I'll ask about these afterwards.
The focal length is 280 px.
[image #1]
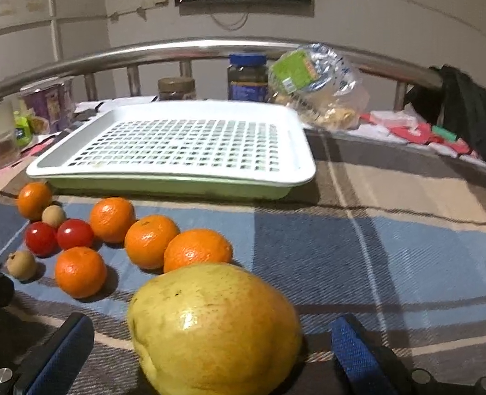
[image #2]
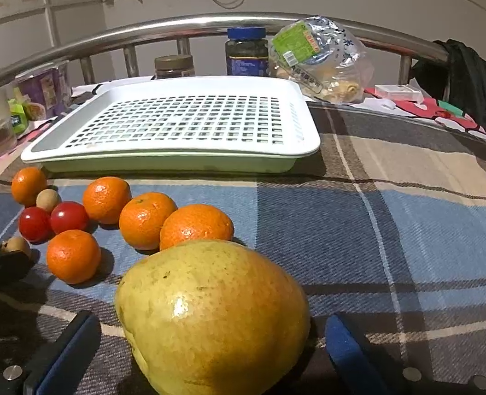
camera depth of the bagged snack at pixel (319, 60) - 418 mm
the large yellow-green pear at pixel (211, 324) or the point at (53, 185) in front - the large yellow-green pear at pixel (211, 324)
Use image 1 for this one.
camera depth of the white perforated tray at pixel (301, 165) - 261 mm
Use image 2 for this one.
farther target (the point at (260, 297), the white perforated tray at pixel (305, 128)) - the white perforated tray at pixel (305, 128)
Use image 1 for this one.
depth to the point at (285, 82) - 468 mm
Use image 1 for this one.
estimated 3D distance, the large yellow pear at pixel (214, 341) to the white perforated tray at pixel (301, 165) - 204 mm
